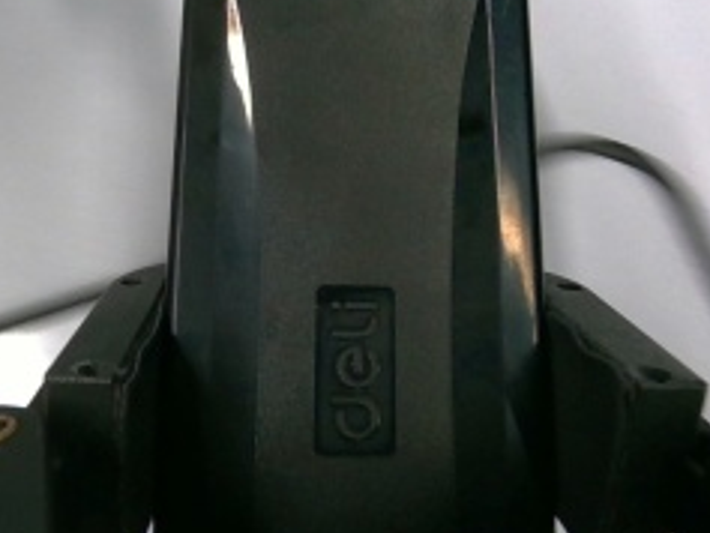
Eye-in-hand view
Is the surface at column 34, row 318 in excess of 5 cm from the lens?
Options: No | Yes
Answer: Yes
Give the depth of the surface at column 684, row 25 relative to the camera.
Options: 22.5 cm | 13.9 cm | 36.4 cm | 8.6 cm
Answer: 13.9 cm
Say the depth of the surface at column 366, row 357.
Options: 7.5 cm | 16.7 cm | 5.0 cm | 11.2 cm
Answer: 7.5 cm
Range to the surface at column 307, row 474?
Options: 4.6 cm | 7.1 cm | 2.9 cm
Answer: 7.1 cm
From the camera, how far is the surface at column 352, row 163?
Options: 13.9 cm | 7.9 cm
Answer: 7.9 cm
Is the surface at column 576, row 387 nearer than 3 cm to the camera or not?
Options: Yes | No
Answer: No
